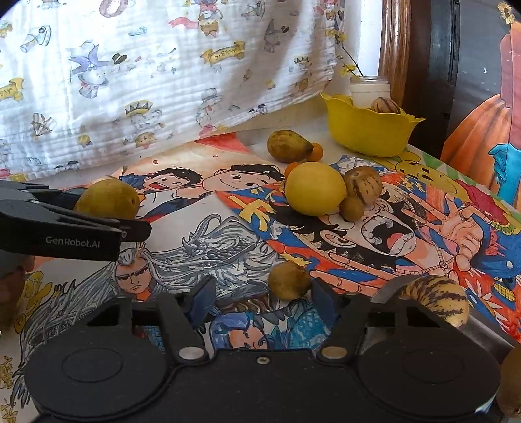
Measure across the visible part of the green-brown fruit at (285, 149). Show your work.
Real span ≈ 5.2 cm
Endpoints: (278, 161), (298, 133)
Apparent span = √((298 − 278)² + (161 − 133)²) = 34 px
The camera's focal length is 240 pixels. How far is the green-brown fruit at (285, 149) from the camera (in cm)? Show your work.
Depth = focal length × real span / apparent span = 240 × 5.2 / 34 = 36.7 cm
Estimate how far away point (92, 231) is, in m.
0.115
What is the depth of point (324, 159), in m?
0.396
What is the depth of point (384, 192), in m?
0.312
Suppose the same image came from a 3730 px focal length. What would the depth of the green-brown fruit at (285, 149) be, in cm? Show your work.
Depth = focal length × real span / apparent span = 3730 × 5.2 / 34 = 570.5 cm
